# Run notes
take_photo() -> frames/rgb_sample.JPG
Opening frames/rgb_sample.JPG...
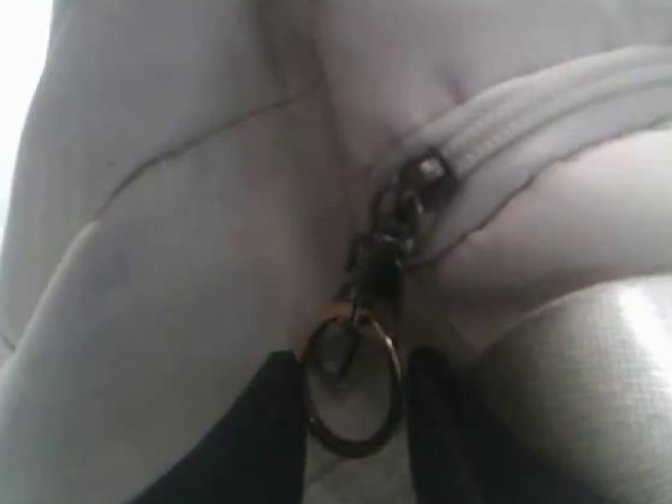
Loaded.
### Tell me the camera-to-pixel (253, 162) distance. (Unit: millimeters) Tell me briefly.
Approximately 127 millimeters.

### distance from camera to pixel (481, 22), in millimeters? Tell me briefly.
The camera is 104 millimeters from pixel (481, 22).

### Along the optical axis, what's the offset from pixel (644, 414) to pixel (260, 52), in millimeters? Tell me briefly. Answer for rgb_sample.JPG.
About 47 millimeters further away.

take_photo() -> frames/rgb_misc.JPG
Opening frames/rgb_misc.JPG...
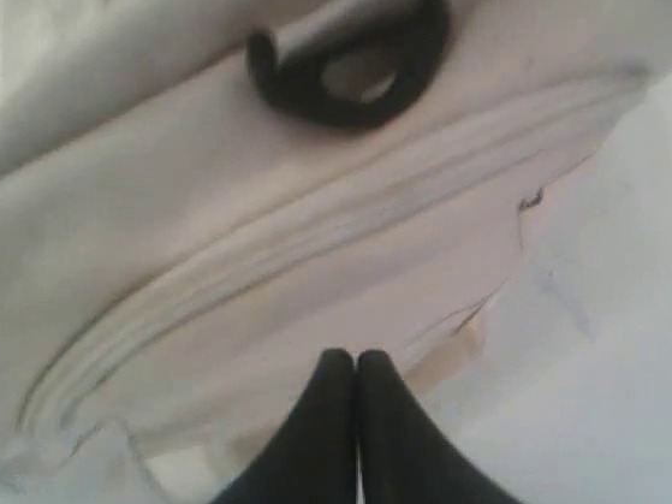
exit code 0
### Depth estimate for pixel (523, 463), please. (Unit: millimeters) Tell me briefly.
352 millimeters from the camera.

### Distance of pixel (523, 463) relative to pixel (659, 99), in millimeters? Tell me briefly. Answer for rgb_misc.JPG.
My estimate is 239 millimeters.

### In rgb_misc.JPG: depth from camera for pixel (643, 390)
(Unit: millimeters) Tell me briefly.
Close to 366 millimeters.

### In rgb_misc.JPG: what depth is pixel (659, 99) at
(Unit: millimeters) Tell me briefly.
Depth: 368 millimeters.

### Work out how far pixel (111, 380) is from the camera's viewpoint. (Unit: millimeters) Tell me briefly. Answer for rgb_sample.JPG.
Around 125 millimeters.

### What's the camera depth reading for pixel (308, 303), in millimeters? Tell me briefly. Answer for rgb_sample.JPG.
123 millimeters from the camera.

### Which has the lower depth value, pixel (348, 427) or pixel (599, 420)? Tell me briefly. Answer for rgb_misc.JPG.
Pixel (348, 427) sits closer.

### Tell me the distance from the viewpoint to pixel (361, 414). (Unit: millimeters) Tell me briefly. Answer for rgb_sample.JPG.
It's roughly 116 millimeters from the lens.

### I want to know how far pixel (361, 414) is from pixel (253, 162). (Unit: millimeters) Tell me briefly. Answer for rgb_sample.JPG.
Somewhere around 57 millimeters.

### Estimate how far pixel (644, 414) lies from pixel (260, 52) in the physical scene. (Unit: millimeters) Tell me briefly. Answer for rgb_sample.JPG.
Just about 99 millimeters.

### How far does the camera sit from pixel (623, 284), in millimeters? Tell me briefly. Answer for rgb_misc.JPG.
About 365 millimeters from the camera.

